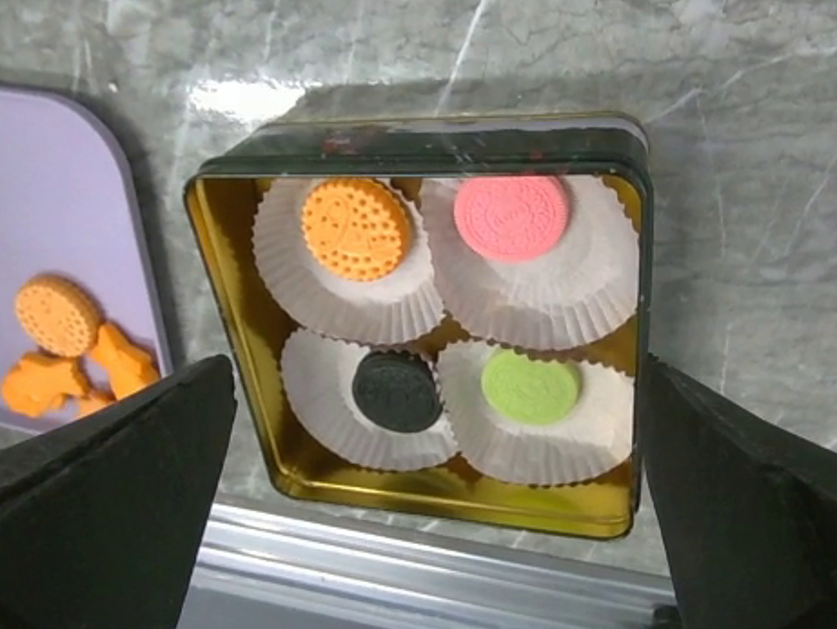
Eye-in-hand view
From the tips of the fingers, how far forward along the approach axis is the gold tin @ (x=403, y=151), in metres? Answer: About 0.117 metres.
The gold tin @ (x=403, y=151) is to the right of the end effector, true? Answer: No.
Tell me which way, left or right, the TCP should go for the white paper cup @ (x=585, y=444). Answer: Right.
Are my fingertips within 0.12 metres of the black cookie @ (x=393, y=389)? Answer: No.
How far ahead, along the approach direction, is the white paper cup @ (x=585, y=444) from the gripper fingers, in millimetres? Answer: About 78 millimetres.
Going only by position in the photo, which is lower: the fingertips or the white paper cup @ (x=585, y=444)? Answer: The white paper cup @ (x=585, y=444).
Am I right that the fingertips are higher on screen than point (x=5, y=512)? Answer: Yes.
